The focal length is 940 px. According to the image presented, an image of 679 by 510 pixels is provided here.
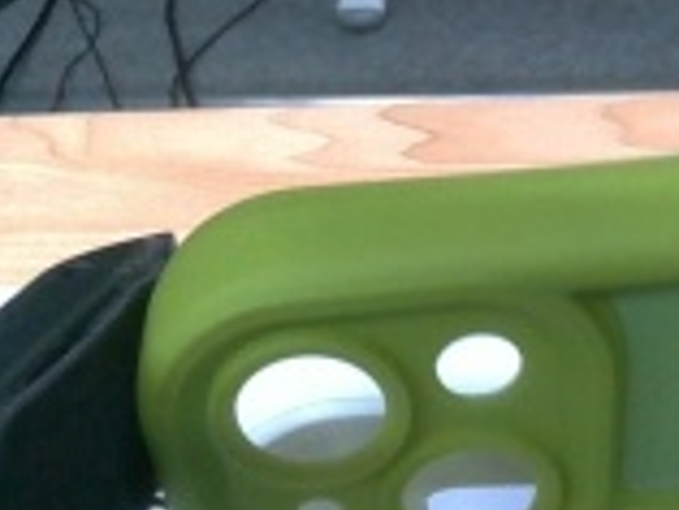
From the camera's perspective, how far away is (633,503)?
0.084m

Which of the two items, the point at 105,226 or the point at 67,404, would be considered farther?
the point at 105,226

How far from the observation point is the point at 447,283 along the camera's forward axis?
0.073 meters

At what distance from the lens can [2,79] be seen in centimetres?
145.1

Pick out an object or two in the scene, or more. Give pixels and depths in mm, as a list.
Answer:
- green phone case (542, 434): 79 mm

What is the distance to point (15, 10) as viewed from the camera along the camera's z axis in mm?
1552

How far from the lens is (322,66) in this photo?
1.367 m

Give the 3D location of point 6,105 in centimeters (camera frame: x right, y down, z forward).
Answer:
(-46.5, -21.3, 141.6)

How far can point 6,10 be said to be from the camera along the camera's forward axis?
5.102 ft

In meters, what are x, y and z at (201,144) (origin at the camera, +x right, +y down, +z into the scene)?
(-0.048, -0.040, 0.349)

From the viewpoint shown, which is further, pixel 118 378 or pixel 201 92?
pixel 201 92

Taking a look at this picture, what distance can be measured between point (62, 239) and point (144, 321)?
0.837 feet

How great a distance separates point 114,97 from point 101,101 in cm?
2.0

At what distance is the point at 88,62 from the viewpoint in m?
1.448

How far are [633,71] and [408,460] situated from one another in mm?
1279

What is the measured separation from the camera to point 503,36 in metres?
1.346

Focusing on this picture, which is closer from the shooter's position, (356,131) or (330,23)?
(356,131)

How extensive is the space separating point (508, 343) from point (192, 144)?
286 millimetres
